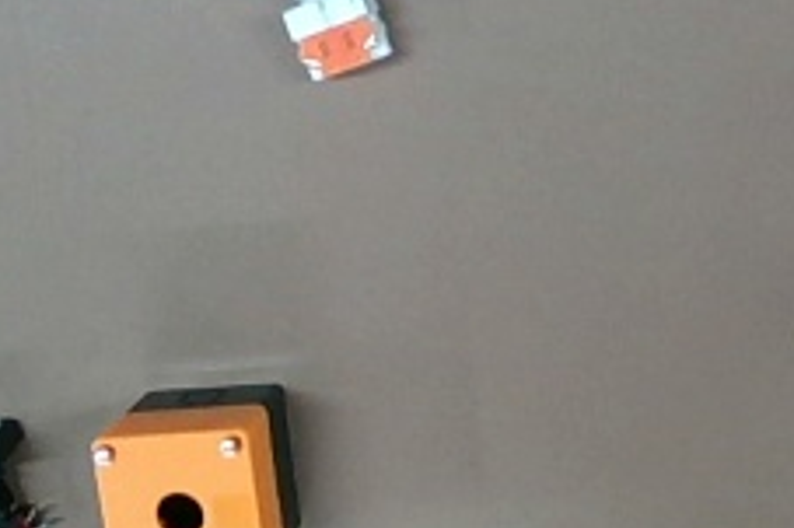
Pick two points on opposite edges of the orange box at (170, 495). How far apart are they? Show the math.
Actual span ~ 8.3 cm
Edges: (103, 503), (290, 482)
Span in the image = sqrt((290 - 103)**2 + (503 - 482)**2) = 188 px
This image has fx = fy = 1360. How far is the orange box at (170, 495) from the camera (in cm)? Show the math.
Distance from the camera = focal length * actual span / span in the image = 1360 * 8.3 / 188 = 60.0 cm
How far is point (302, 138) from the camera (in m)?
0.637
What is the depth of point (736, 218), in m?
0.636
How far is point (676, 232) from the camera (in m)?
0.638
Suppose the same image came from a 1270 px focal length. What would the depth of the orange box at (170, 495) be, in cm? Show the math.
Distance from the camera = focal length * actual span / span in the image = 1270 * 8.3 / 188 = 56.1 cm
